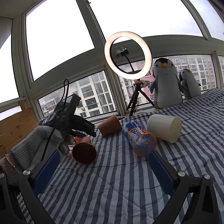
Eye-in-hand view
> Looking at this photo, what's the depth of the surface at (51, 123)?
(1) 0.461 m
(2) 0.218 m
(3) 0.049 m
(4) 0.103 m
(2) 0.218 m
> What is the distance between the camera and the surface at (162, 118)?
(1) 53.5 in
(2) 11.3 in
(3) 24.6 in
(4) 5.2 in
(2) 11.3 in
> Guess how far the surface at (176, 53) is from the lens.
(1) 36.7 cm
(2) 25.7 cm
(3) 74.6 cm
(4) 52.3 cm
(4) 52.3 cm
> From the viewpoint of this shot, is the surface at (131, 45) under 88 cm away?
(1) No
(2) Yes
(2) Yes
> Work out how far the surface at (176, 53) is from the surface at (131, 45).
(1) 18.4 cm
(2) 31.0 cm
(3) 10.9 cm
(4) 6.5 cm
(2) 31.0 cm
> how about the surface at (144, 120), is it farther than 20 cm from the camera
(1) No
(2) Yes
(2) Yes
